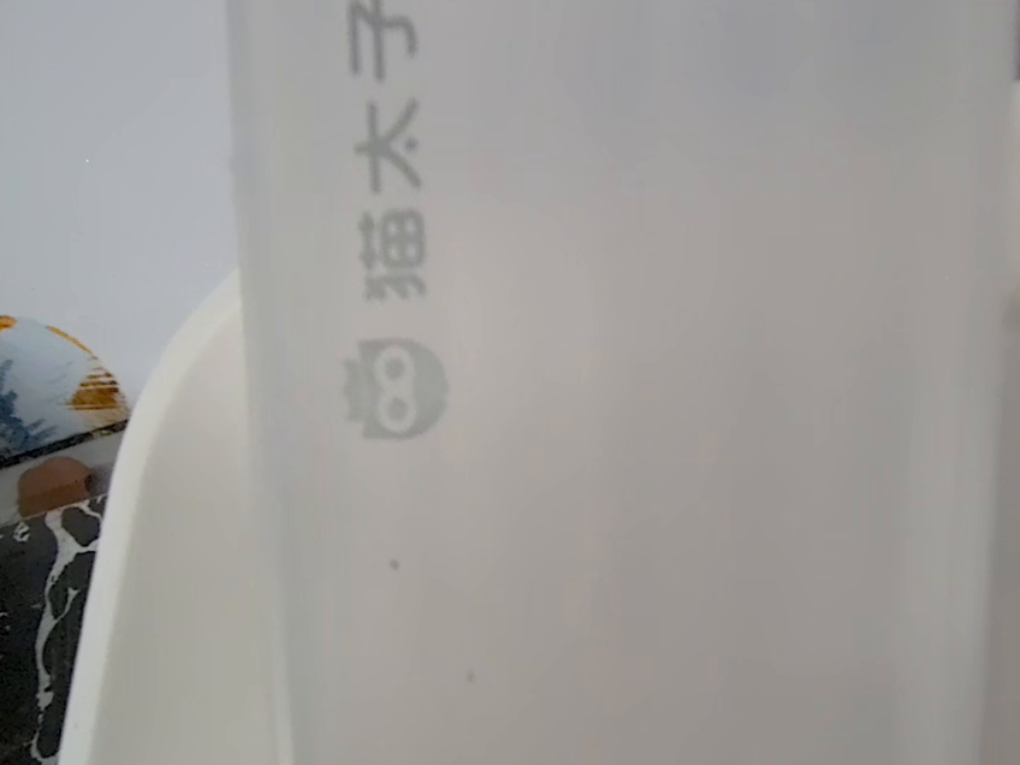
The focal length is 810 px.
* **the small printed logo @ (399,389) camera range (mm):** 89
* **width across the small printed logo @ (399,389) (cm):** 1.2
